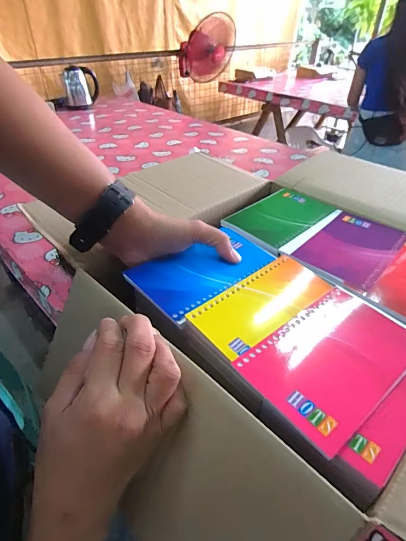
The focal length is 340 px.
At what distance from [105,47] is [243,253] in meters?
2.63

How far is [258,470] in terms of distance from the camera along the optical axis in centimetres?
20.4

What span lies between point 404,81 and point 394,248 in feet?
5.88

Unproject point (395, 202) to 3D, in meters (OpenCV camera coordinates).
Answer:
(0.237, -0.084, 0.414)

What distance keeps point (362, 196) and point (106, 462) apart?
0.41 meters

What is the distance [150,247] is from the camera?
32.1 cm

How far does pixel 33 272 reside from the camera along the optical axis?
2.541ft

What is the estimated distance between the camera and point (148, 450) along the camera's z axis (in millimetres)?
231

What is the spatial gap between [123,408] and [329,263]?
0.23 metres

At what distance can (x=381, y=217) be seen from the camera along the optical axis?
0.40 meters

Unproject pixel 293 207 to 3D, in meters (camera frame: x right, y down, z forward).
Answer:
(0.114, -0.080, 0.425)

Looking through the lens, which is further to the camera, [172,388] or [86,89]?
[86,89]

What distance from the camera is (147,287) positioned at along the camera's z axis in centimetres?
29.9

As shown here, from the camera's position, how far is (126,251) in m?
0.32

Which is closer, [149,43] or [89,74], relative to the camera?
[89,74]

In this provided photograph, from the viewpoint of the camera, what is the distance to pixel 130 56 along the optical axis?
225.9 centimetres

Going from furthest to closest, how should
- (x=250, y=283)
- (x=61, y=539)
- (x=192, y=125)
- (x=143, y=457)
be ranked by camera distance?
(x=192, y=125)
(x=250, y=283)
(x=143, y=457)
(x=61, y=539)

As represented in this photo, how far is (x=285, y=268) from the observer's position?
1.049ft

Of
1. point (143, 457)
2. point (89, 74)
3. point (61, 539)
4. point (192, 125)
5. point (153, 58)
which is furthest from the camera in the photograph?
point (153, 58)

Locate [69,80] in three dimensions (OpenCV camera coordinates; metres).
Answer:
(-0.772, -1.102, 1.946)

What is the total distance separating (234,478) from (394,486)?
9.2 cm

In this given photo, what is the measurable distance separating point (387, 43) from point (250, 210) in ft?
5.93

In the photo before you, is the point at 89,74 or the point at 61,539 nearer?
the point at 61,539
